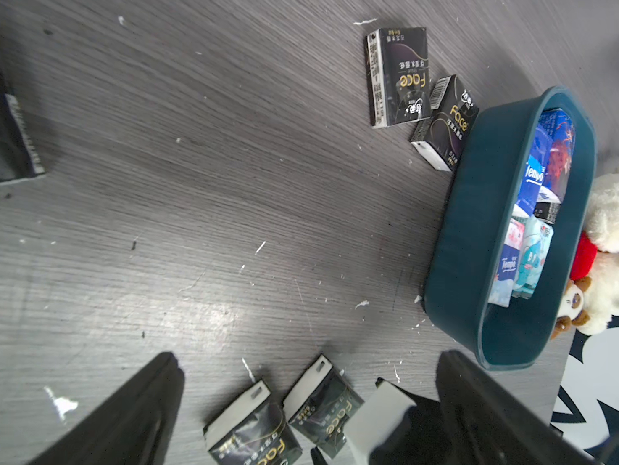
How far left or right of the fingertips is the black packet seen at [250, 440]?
left by 3.3 centimetres

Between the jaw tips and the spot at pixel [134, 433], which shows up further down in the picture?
the spot at pixel [134, 433]

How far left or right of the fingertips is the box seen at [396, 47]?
right by 6.7 centimetres

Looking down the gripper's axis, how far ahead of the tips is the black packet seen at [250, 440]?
about 3.6 centimetres

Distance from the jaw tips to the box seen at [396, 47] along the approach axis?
about 16.6 centimetres

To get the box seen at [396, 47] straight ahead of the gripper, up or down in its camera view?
up

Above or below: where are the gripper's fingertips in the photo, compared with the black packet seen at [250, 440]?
above

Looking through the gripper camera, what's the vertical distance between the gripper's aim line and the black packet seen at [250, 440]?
down by 11.6 centimetres

